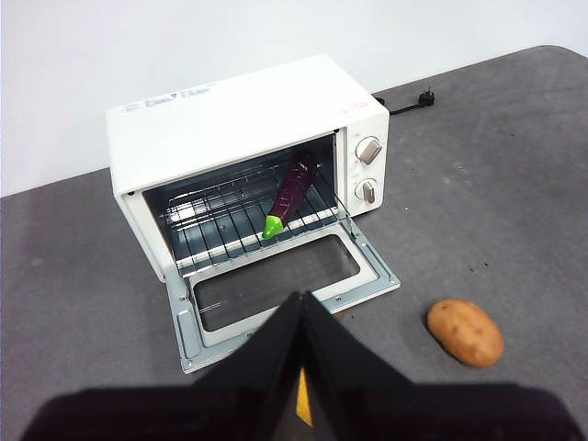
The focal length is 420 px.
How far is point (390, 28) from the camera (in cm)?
89.1
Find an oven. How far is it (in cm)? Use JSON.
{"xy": [200, 153], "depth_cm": 51.4}
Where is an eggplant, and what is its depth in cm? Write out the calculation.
Position in the image: (300, 172)
Edge pixels: (279, 191), (301, 201)
Span in pixels = sqrt((301 - 279)^2 + (201 - 191)^2) = 24 px
Actual span: about 3.5 cm
Depth = focal length * actual span / span in pixels = 420 * 3.5 / 24 = 61.2 cm
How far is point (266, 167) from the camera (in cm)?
73.5
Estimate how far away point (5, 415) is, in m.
0.51
